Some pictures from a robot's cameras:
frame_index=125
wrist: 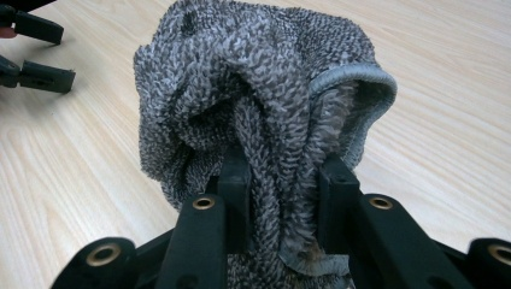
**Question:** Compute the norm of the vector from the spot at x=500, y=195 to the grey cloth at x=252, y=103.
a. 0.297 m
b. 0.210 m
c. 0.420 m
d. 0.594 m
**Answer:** b. 0.210 m

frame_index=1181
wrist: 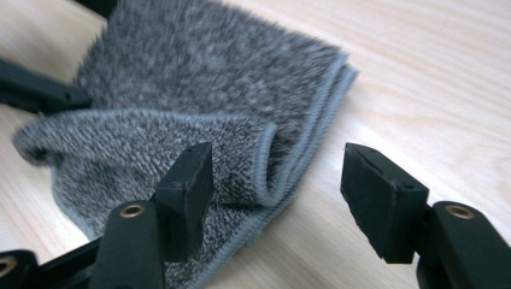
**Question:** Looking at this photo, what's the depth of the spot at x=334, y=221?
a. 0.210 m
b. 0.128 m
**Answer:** b. 0.128 m

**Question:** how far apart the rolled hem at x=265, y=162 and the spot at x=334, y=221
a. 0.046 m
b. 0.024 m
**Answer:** a. 0.046 m

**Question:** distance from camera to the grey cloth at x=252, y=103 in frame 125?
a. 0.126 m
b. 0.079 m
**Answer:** b. 0.079 m

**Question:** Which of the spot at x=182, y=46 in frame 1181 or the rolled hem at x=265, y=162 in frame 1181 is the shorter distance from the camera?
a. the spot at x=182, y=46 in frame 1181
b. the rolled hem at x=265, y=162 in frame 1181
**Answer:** b. the rolled hem at x=265, y=162 in frame 1181

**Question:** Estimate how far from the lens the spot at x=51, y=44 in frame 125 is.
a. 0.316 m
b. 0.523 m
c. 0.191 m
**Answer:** a. 0.316 m

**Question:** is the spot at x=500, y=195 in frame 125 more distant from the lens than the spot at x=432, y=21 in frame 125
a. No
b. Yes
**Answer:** a. No

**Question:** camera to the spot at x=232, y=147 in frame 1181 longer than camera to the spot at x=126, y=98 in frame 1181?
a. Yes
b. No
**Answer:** b. No

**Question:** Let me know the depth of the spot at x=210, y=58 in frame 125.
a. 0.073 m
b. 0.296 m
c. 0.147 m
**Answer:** a. 0.073 m

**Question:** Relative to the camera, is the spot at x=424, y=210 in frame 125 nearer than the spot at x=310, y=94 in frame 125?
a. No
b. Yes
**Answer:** a. No

